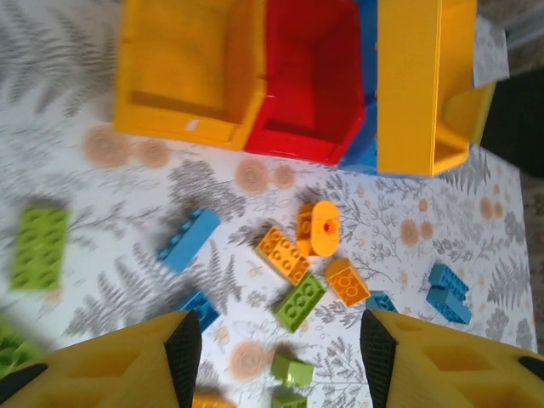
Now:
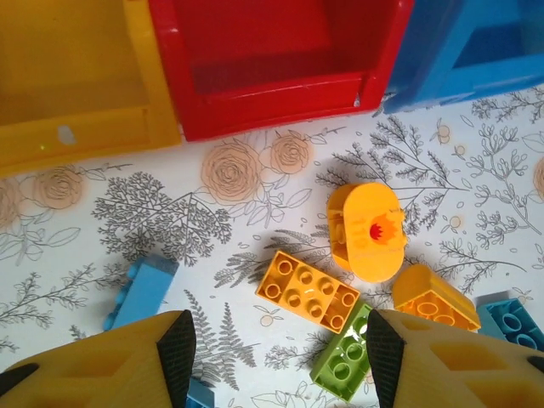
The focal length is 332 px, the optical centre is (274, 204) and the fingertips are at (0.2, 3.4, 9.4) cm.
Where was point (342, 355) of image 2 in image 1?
[293, 304]
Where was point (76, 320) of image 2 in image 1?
[139, 239]
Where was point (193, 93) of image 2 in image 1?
[262, 127]
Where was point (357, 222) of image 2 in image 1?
[318, 219]
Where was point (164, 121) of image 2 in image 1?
[241, 136]
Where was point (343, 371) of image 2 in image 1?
[292, 315]
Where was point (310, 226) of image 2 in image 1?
[287, 221]
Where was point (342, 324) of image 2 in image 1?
[300, 277]
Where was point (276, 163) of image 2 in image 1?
[276, 180]
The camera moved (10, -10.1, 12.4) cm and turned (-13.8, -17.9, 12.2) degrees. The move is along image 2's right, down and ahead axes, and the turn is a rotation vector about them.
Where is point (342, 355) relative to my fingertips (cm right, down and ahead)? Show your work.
Same point in image 1: (293, 304)
Lens distortion: small
Without the rotation = (293, 304) rotated by (13.8, 17.9, -12.2) degrees = (413, 208)
Shift in y = 208 - 355 = -147 px
Pixels from centre = 208 - 204 = 4 px
Depth = (focal length * move down - pixels from centre * move ahead) / shift = (332 * (-10.1) - 4 * 12.4) / (-147) = (-3353.2 - 49.6) / (-147) = -3402.8 / (-147) = 23.1 cm
Right of the camera = (x - centre x) * depth / focal length = (342 - 274) * 23.1 / 332 = 4.7 cm
Down from the camera = (y - centre y) * depth / focal length = (355 - 204) * 23.1 / 332 = 10.5 cm
From the fingertips = (right, down, depth) - fingertips = (4.7, 10.5, 23.1) - (0.2, 3.4, 9.4) = (4.5, 7.1, 13.7) cm
Between the fingers? no
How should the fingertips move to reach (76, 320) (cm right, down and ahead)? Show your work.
Same point in image 1: (139, 239)
Lens distortion: small
Without the rotation = (139, 239) rotated by (13.8, 17.9, -12.2) degrees = (251, 174)
Shift in x = 251 - 76 = 175 px
Pixels from centre = 251 - 274 = -23 px
Depth = (focal length * move right - pixels from centre * move ahead) / shift = (332 * 10 - (-23) * 12.4) / 175 = (3320 - (-285.2)) / 175 = 3605.2 / 175 = 20.6 cm
Right of the camera: about -12.5 cm
Down from the camera: about 7.3 cm
From the fingertips = (right, down, depth) - fingertips = (-12.5, 7.3, 20.6) - (0.2, 3.4, 9.4) = (-12.7, 3.9, 11.2) cm
Between the fingers? no
